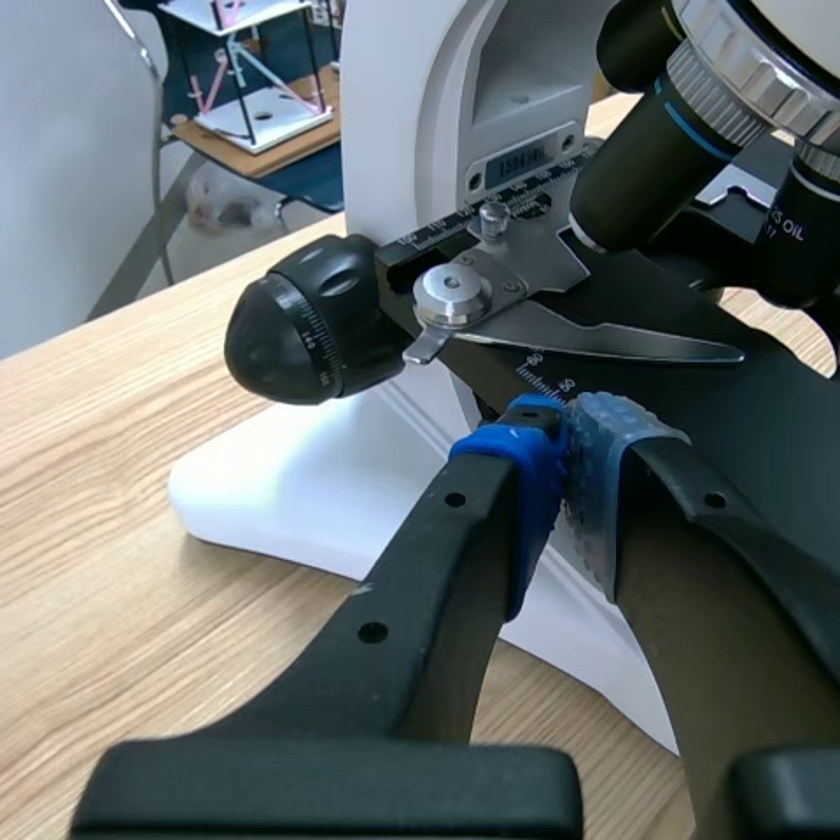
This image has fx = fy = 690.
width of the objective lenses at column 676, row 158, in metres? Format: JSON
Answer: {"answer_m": 0.020}
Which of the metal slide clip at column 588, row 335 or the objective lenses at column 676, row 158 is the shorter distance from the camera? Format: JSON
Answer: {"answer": "objective lenses"}
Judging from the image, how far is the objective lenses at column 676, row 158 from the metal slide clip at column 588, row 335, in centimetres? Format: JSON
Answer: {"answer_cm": 4.1}
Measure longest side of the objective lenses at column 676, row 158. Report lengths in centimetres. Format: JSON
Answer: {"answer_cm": 4.1}
